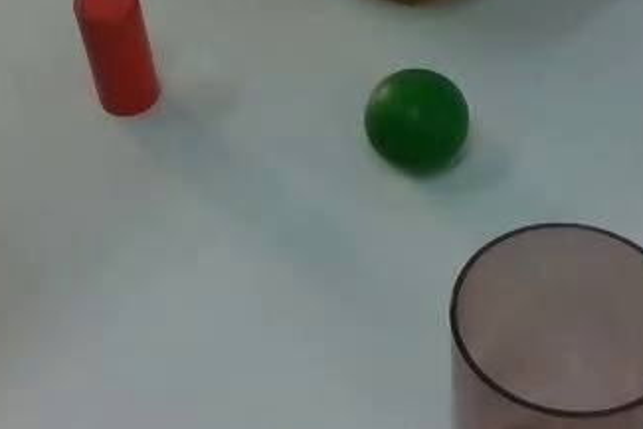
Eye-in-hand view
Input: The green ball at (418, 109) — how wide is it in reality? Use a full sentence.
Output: The real width of the green ball at (418, 109) is roughly 1.7 inches.
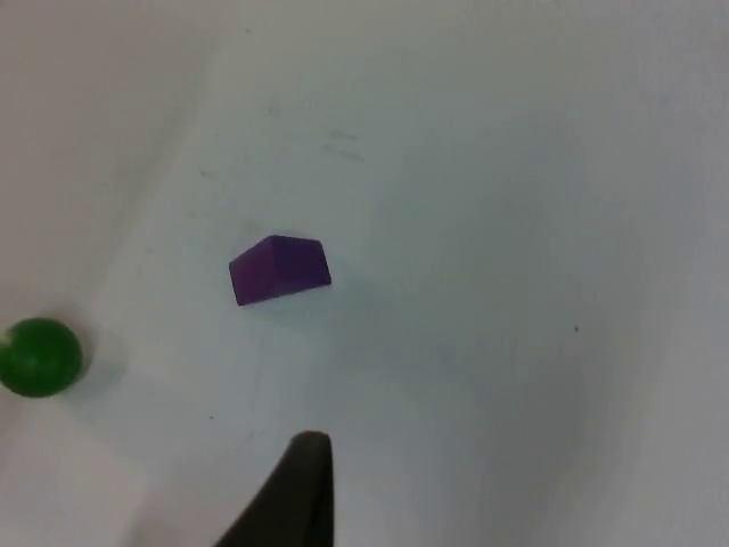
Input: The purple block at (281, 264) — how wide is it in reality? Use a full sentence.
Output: The real width of the purple block at (281, 264) is roughly 1.4 inches.
